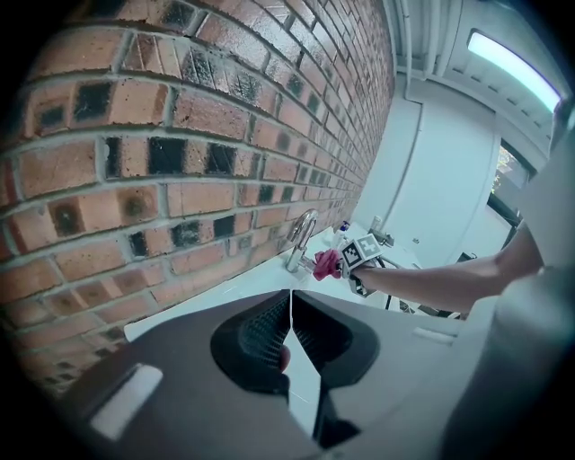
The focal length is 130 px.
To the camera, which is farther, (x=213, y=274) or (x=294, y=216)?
(x=294, y=216)

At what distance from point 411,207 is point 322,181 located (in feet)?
4.240

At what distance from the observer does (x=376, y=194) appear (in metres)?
1.277

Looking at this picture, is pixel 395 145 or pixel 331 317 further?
pixel 395 145

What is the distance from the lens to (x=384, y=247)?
3.293ft

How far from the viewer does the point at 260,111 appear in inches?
7.15

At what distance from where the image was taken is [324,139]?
1.186ft

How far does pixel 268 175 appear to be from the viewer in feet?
0.895

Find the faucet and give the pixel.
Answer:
(300, 237)

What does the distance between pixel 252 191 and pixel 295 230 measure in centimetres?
12.7

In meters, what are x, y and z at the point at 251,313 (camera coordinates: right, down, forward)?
(-0.022, 0.050, 0.070)

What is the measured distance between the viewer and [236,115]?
6.26 inches

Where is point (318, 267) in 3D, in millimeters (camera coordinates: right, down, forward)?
(107, 140, 464)

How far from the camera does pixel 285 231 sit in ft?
1.471

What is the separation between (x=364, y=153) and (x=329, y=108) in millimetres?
651

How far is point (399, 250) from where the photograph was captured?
1.085 m

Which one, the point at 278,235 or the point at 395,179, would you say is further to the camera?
the point at 395,179

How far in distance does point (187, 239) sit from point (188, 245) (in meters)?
0.013
